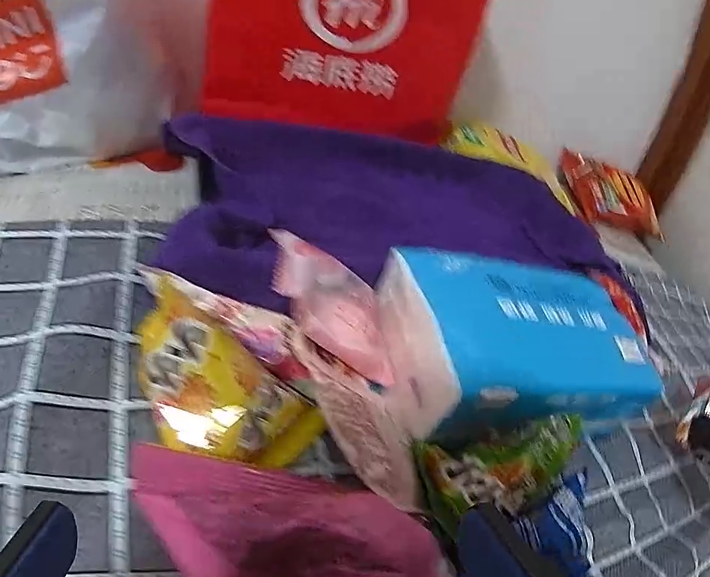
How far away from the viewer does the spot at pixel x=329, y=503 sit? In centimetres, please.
11.0 centimetres, roughly.
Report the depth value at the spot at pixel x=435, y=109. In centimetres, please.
About 41.0 centimetres from the camera.
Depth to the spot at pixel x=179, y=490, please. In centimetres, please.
Roughly 10.8 centimetres.
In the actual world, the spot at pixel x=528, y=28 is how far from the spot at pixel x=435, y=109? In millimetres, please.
I'd say 232 millimetres.
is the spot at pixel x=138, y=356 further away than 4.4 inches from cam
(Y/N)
Y.
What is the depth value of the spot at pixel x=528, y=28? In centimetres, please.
The spot at pixel x=528, y=28 sits about 48.5 centimetres away.
